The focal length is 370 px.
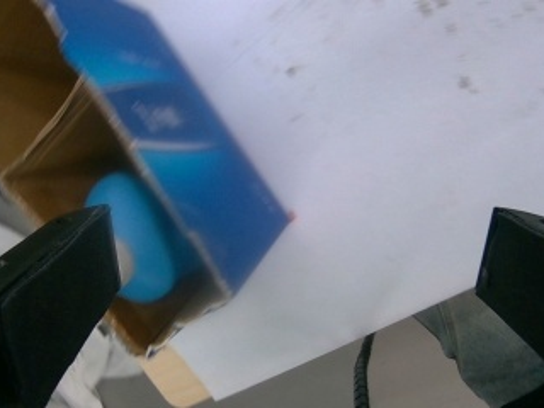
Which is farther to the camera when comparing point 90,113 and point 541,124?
point 541,124

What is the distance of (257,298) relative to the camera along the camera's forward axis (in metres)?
0.402

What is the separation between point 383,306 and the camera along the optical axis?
370mm

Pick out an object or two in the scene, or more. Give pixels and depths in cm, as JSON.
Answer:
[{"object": "box", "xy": [189, 160], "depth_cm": 25.7}]

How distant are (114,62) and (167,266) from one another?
0.457 feet

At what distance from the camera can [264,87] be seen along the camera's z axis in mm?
343

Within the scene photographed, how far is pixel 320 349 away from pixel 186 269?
227 mm

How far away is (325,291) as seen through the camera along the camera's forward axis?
15.00 inches

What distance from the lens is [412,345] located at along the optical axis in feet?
3.583

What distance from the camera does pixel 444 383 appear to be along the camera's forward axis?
1099 millimetres

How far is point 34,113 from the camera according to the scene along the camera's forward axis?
280 mm

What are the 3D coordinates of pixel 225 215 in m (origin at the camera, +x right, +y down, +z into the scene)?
(-0.033, 0.008, 0.259)

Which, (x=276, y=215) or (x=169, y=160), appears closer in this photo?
(x=169, y=160)

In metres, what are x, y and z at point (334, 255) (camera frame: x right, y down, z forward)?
(0.061, 0.052, 0.369)

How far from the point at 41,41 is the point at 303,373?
1.168 meters

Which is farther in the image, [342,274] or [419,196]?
[342,274]

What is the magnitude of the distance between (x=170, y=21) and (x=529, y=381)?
0.566 meters

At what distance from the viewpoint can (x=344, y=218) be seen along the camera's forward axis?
14.05 inches
